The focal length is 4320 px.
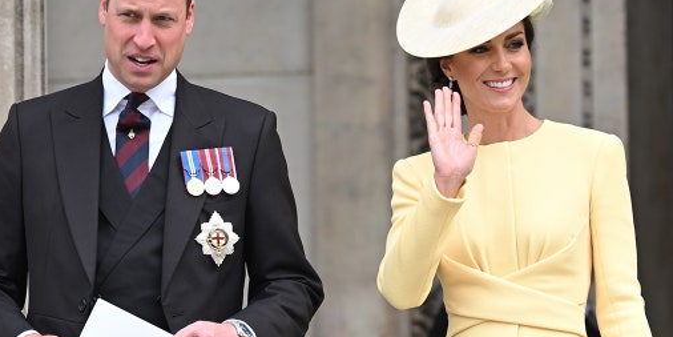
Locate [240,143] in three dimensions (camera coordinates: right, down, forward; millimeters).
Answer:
(-235, -61, 10507)

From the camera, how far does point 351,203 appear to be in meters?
17.2

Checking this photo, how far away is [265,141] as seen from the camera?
1052cm

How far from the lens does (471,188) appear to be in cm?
1078

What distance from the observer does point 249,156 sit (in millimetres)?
10476

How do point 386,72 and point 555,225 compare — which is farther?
point 386,72

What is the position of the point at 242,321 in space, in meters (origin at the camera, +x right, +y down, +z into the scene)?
(-0.22, 0.36, 10.09)

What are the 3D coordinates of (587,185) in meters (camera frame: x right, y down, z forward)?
(0.61, 0.04, 10.59)

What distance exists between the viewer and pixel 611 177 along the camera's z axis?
1060cm

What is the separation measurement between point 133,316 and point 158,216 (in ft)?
1.15

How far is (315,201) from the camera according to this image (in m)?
17.3

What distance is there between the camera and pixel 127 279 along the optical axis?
1014 centimetres

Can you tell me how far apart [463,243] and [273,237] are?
510 mm

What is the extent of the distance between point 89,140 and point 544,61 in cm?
704

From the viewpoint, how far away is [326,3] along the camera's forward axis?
17186 millimetres

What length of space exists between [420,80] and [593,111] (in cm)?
71

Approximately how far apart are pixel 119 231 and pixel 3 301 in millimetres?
348

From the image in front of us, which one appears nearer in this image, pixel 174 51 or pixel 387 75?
pixel 174 51

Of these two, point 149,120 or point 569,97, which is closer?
point 149,120

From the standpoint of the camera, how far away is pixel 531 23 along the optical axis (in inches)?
427

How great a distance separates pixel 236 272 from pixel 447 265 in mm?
565
